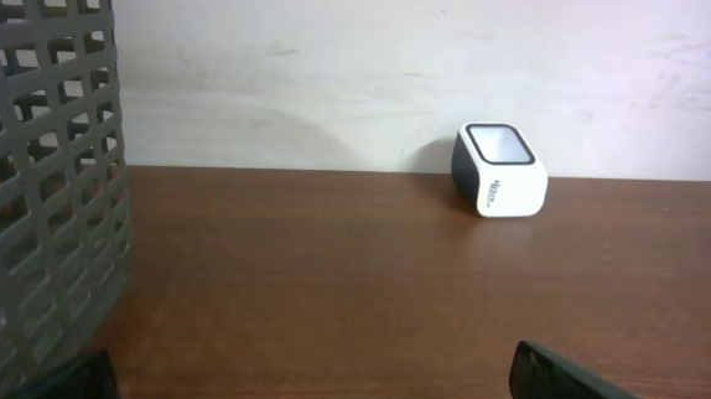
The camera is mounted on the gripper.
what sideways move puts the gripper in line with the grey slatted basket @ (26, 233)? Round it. Left by 6 in
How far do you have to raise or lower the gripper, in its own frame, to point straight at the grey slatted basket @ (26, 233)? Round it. Down by 1 in
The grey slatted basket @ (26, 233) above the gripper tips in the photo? Yes
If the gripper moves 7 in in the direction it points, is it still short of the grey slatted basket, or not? No
